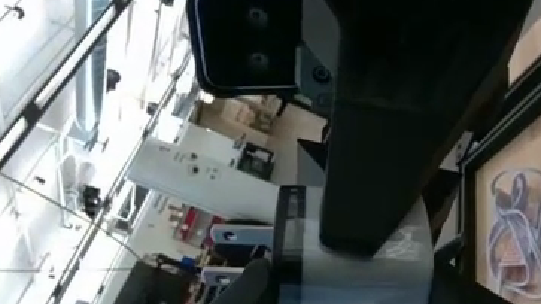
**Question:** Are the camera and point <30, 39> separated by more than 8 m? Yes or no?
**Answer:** no

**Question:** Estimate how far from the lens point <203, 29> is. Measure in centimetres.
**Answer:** Roughly 16.4 cm from the viewpoint.

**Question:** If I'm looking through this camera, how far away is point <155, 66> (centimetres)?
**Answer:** Roughly 495.8 cm from the viewpoint.

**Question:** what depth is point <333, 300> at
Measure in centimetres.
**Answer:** That's 9.5 cm.

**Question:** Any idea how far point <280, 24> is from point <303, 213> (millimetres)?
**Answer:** Roughly 84 mm.

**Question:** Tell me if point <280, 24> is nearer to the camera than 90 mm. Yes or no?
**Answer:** no

